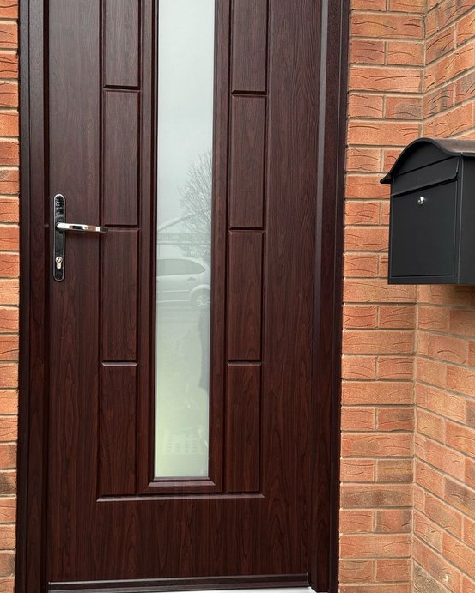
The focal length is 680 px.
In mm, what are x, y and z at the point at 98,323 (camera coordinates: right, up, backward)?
(-497, -95, -2379)

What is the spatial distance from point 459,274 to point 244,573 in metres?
1.37

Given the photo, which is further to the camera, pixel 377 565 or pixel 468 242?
pixel 377 565

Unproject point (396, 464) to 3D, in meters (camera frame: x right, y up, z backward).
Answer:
(0.58, -0.62, -2.53)

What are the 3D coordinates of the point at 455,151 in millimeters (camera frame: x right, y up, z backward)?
(577, 386, -1860)

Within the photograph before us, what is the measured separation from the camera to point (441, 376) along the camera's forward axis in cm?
236

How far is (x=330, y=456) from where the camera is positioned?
2.52 metres

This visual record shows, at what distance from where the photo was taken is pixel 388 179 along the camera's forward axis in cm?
229

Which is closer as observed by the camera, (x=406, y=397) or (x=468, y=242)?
(x=468, y=242)

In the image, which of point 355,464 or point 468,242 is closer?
point 468,242

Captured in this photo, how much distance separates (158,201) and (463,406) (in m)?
1.24

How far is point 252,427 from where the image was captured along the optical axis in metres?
2.50

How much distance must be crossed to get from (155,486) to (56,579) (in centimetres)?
48

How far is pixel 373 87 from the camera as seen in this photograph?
97.2 inches

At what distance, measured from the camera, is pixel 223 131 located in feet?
8.03

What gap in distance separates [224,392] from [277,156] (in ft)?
2.88

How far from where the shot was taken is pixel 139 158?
2.40m

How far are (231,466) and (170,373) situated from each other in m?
0.41

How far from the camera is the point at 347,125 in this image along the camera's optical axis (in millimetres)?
2465

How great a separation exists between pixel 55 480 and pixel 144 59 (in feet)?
5.01

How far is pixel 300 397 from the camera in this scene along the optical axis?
2519mm
